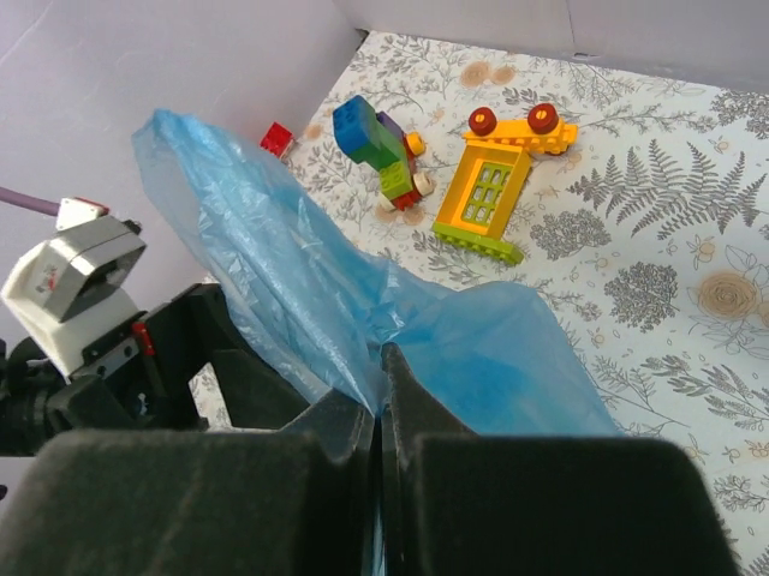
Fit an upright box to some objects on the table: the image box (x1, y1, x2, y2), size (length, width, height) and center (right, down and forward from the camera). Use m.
orange toy car base: [433, 103, 578, 264], [0.147, 0.109, 0.061], [0.115, -0.106, 0.484] m

